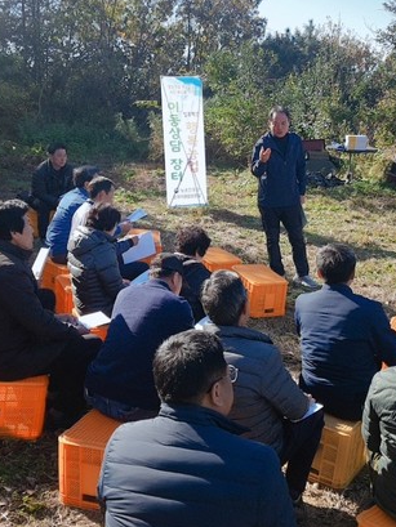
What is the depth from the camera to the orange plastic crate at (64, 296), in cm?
494.1
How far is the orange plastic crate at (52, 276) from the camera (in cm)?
535.2
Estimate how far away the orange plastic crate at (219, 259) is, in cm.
550.8
